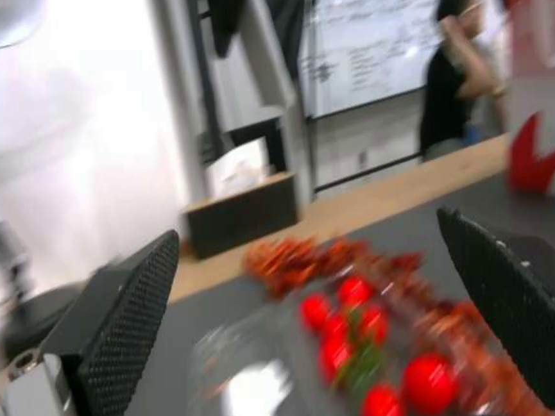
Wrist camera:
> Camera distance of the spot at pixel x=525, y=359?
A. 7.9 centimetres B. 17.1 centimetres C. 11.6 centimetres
A.
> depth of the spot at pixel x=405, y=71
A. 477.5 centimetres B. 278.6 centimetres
B.
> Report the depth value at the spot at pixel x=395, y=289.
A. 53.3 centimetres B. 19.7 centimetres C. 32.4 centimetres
C.
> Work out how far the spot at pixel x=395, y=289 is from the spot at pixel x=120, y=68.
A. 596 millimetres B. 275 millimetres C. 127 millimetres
A.
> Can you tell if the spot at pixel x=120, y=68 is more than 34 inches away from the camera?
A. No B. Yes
A.
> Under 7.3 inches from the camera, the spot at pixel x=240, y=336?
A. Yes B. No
B.
